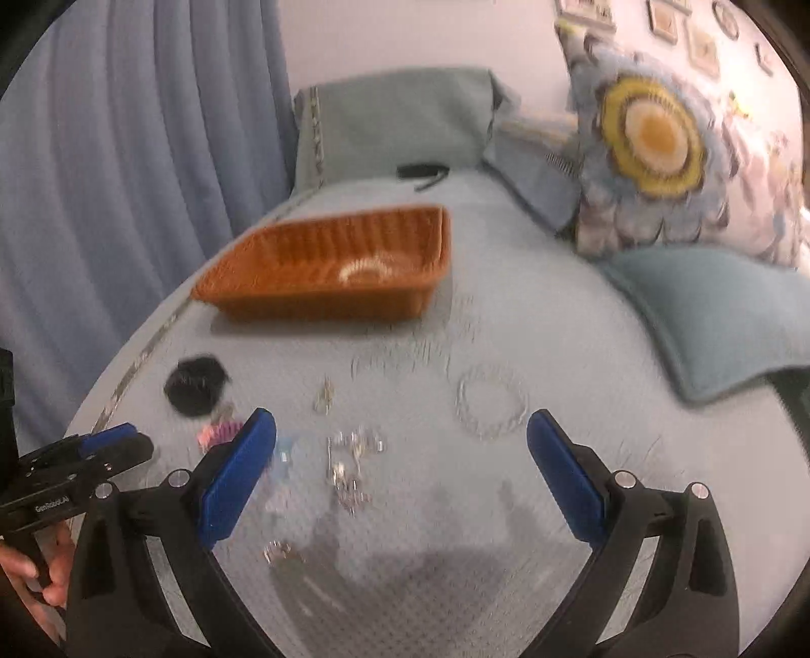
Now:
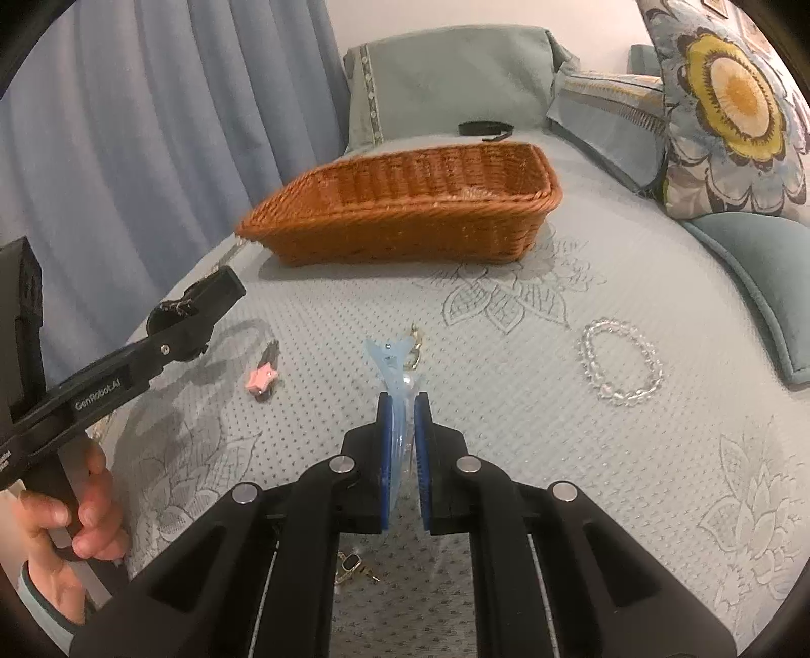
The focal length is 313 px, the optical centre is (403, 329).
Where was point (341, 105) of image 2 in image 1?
[289, 147]
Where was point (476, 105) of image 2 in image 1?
[415, 148]
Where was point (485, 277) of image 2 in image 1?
[388, 334]
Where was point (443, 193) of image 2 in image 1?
[366, 254]
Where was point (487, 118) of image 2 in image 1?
[425, 161]
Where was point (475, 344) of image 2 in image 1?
[371, 395]
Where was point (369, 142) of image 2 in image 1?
[314, 185]
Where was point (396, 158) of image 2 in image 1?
[326, 223]
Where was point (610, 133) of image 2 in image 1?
[535, 176]
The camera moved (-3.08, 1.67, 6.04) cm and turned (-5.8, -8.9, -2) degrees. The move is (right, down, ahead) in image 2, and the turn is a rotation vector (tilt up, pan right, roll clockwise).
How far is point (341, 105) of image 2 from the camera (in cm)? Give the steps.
Same point in image 1: (289, 147)
Lens distortion: too large to triangulate
Estimated depth ≈ 101.3 cm
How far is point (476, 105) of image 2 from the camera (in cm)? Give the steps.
Same point in image 1: (415, 148)
Lens distortion: too large to triangulate
Estimated depth ≈ 85.5 cm
